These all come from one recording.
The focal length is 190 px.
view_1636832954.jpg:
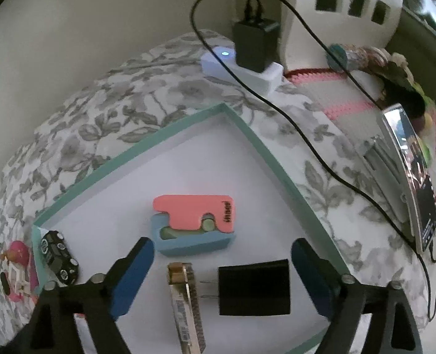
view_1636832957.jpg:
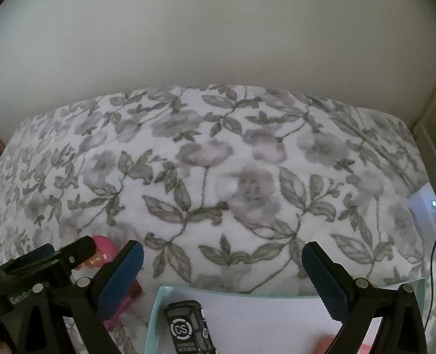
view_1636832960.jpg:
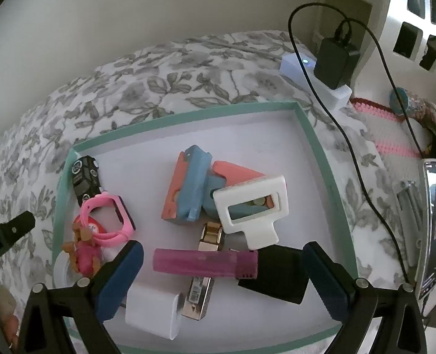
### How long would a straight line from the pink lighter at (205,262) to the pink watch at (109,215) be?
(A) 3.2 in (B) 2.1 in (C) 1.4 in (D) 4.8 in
D

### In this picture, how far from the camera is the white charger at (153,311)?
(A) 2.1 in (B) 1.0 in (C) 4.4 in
C

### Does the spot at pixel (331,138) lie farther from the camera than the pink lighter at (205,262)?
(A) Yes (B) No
A

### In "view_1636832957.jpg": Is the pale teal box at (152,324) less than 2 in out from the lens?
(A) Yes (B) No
B

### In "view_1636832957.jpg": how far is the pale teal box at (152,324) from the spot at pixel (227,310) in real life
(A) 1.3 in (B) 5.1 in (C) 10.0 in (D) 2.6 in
D

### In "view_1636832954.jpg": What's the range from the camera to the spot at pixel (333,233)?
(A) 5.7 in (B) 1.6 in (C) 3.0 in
A

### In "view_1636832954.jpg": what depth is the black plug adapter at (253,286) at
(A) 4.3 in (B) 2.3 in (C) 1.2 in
A

